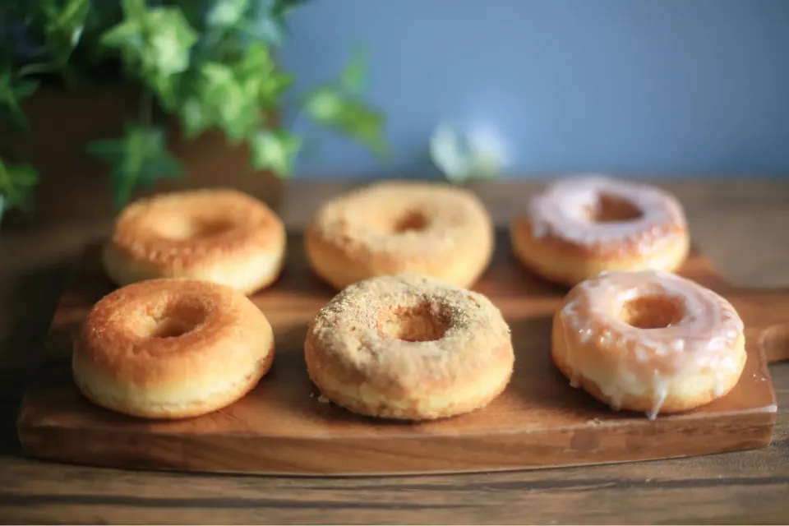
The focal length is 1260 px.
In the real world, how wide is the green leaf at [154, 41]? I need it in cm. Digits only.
4.0
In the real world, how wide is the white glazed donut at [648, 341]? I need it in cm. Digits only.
7.7
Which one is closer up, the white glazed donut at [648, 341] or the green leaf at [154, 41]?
white glazed donut
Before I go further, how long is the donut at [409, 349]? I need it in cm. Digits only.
8.2
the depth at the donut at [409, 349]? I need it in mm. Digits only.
489
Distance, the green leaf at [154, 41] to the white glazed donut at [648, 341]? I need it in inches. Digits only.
10.1
